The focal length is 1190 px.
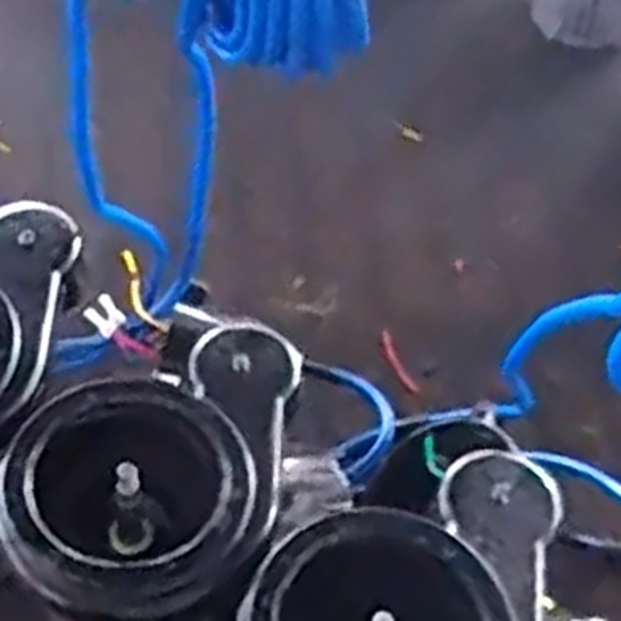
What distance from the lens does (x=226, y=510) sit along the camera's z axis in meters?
0.51

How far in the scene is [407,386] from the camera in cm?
77.0

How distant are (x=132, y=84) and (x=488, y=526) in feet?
1.55

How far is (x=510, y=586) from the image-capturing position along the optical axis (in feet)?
1.65

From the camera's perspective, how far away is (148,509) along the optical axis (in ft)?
1.83

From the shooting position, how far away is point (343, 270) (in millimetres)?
828

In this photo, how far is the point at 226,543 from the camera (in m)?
0.50

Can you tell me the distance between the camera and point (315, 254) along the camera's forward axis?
2.727 feet

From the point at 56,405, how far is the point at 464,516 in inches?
7.47

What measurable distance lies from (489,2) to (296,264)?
0.33m

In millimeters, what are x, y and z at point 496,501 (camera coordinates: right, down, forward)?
(82, 85, 530)

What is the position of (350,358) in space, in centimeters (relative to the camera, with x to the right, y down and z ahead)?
(2.6, 3.2, 79.3)

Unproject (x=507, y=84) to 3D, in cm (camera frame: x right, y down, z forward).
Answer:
(15.1, -17.3, 95.2)

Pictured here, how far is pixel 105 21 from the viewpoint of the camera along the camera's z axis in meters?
0.82

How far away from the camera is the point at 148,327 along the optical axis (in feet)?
2.33

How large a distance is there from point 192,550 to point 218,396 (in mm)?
86

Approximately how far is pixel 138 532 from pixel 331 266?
32.8 centimetres
